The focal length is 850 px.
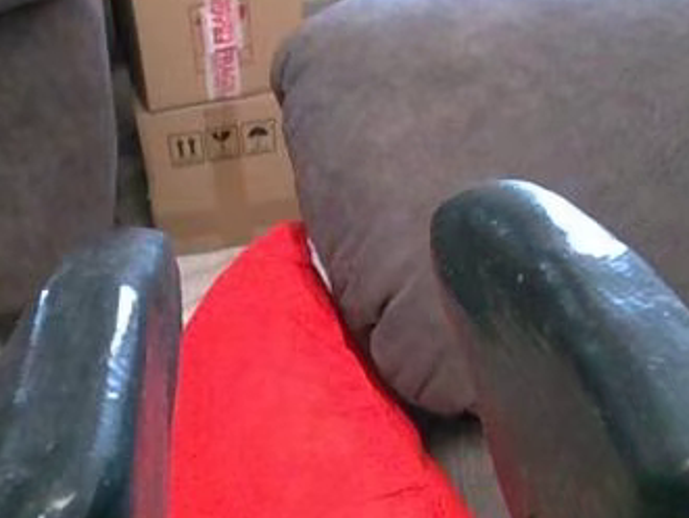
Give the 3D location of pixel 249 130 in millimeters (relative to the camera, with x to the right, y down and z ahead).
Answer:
(-132, -174, 1140)

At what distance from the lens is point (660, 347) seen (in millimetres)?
68

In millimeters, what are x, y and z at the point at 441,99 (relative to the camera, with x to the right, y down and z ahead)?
(43, -74, 400)

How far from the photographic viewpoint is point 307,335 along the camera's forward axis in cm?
39.7

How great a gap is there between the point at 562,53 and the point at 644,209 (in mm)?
85

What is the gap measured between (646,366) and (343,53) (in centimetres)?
38.9

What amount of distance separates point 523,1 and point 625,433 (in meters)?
0.409

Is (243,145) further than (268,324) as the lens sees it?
Yes

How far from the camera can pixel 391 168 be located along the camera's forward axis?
0.391 metres

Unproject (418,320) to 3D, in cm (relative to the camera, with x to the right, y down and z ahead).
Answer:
(3.1, 2.8, 37.8)

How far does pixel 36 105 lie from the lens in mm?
861

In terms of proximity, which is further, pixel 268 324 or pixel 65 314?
pixel 268 324

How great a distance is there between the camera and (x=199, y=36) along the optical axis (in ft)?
3.478

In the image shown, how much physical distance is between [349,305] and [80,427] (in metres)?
0.341

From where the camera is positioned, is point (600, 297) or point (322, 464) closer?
point (600, 297)

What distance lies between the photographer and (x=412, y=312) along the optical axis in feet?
1.238

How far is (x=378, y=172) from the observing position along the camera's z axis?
39.2 centimetres

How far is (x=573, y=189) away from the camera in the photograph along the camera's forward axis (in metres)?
0.386

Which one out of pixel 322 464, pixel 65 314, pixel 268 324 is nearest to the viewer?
pixel 65 314

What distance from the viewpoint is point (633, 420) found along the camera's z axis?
64 millimetres

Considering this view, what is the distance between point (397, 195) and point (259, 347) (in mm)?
95

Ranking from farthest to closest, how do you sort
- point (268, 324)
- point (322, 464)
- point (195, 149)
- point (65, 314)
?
point (195, 149)
point (268, 324)
point (322, 464)
point (65, 314)

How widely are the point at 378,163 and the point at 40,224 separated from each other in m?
0.649
